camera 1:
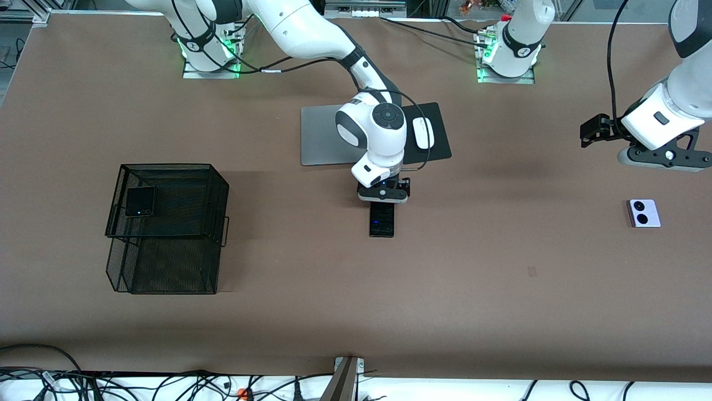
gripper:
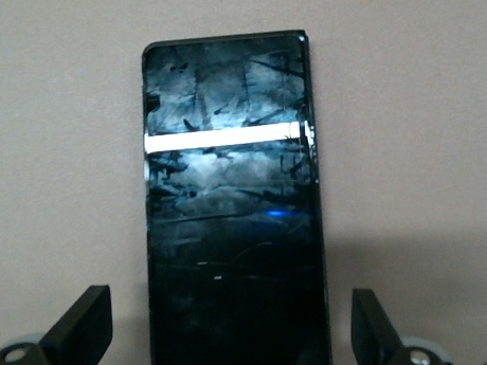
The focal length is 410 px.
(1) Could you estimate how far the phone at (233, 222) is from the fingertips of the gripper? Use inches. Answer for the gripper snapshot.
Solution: approx 1.2 in
